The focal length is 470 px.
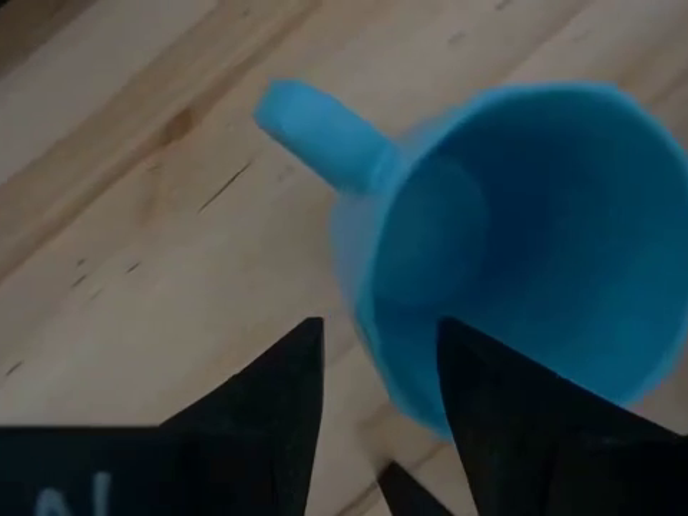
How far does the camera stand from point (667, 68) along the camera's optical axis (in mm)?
200

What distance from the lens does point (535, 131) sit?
4.85 inches

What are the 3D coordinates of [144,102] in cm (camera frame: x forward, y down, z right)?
(16.7, -5.6, -7.2)

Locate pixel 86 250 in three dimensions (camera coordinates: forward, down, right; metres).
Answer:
(0.173, -0.003, -0.096)

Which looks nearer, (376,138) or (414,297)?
(376,138)

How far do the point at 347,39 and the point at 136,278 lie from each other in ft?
0.398

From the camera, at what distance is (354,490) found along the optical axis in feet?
0.702

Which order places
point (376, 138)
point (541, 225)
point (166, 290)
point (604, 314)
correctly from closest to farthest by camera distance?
point (376, 138)
point (604, 314)
point (541, 225)
point (166, 290)

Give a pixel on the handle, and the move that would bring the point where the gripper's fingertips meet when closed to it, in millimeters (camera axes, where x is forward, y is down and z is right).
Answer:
(314, 126), offset (-8, -49, -17)

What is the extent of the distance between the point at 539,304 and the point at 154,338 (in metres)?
0.144

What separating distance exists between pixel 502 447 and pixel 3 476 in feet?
0.215

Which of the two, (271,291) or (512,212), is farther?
(271,291)

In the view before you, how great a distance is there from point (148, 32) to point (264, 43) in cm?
4.0

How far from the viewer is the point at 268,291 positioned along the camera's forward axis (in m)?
0.188

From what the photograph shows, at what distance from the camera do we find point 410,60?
18.1 cm

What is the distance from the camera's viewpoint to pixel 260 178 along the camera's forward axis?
0.179m

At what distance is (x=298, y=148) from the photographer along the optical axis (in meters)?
0.105

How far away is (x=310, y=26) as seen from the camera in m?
0.172
